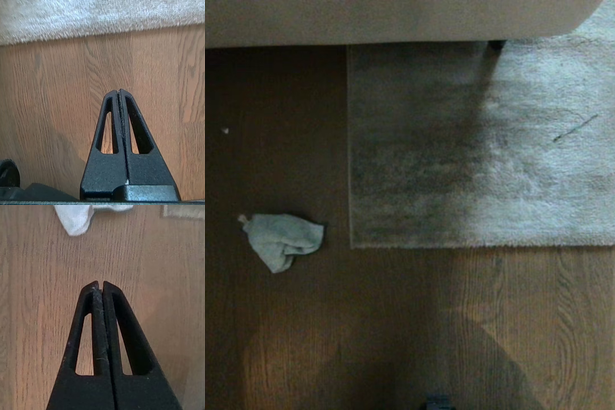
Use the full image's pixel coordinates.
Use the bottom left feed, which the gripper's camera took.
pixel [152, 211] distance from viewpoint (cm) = 53
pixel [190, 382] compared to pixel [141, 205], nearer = pixel [141, 205]
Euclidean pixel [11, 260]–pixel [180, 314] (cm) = 35
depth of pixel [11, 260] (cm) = 52
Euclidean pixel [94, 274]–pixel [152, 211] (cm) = 16
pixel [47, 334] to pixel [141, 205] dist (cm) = 31
